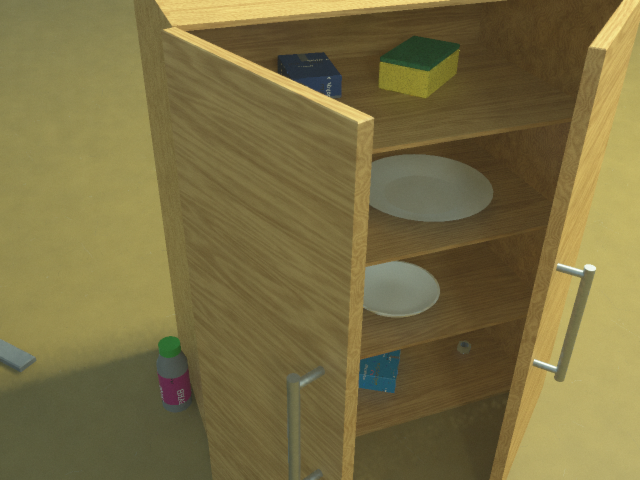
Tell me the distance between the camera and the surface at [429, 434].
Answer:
97.5 cm.
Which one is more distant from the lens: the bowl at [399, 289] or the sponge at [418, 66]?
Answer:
The bowl.
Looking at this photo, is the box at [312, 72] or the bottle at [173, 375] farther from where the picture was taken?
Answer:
The bottle.
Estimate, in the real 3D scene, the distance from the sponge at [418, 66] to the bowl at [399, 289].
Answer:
32.7 cm.
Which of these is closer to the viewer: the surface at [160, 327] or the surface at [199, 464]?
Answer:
The surface at [199, 464].
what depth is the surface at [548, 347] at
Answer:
91.3 cm.
